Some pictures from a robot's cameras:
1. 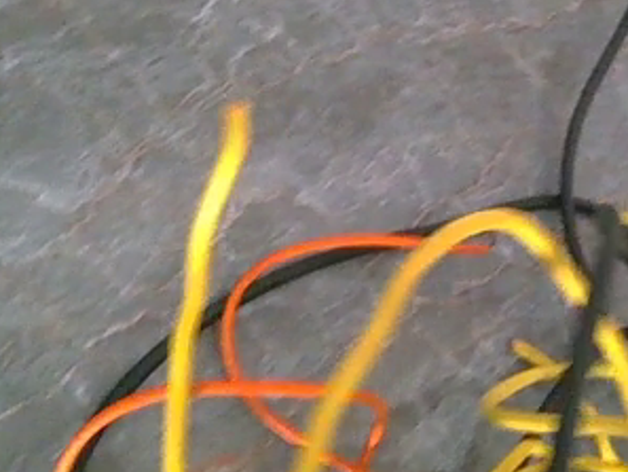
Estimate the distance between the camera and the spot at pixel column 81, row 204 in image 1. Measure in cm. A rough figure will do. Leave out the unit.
16

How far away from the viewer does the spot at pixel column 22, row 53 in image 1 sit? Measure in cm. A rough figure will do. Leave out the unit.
16

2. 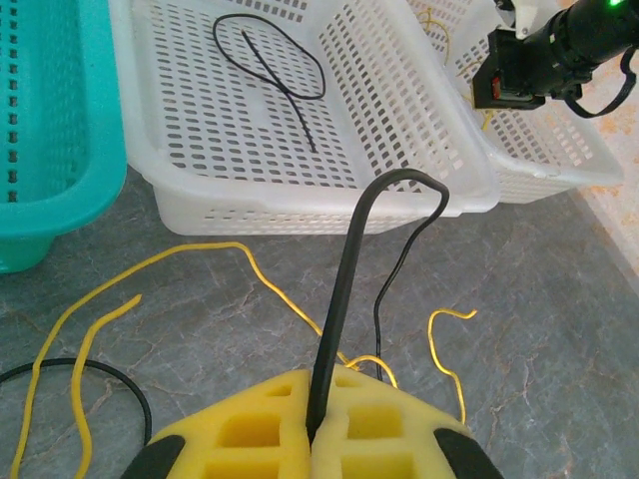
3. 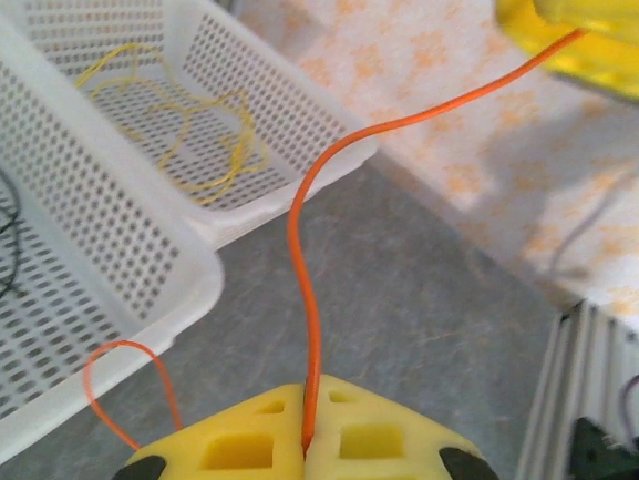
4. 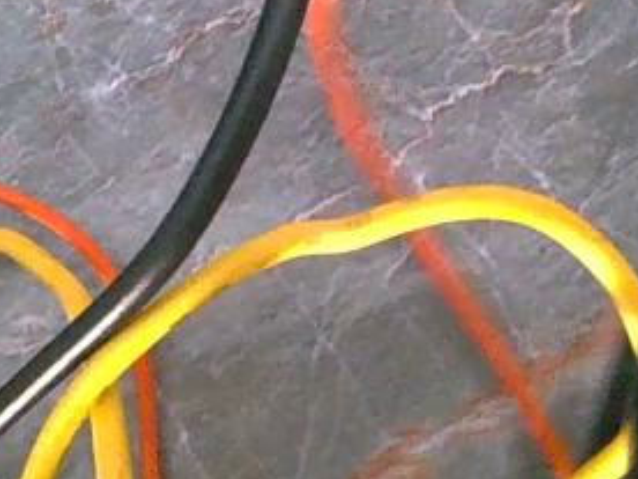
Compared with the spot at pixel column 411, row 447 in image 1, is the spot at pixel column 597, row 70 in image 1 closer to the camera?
Nope.

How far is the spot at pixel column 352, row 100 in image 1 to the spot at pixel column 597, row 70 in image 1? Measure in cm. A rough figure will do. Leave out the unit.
7

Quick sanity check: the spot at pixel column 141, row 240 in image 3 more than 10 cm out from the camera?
Yep.

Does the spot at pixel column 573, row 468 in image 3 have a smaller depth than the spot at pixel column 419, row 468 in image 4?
Nope.

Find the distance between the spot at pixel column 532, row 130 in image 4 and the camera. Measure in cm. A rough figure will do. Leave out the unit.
11

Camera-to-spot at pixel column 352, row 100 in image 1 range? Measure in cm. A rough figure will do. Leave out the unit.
18

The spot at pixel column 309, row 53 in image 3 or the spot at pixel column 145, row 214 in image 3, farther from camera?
spot at pixel column 309, row 53 in image 3

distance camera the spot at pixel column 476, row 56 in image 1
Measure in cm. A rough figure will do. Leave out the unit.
20

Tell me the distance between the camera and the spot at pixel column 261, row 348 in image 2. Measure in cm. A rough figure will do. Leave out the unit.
26

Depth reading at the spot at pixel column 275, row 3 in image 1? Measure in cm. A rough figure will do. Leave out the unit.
18

